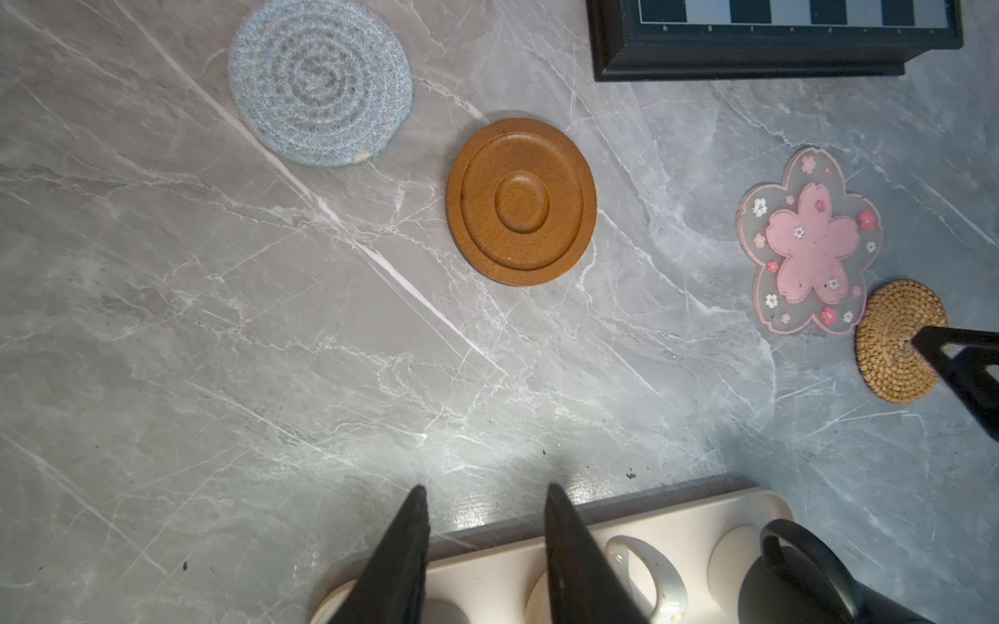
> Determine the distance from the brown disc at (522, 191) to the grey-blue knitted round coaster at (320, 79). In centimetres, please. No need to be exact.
15 centimetres
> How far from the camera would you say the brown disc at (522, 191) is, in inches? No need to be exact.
10 inches
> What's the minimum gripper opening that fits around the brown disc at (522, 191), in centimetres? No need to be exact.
11 centimetres
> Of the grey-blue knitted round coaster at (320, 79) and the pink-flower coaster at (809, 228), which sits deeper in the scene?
the pink-flower coaster
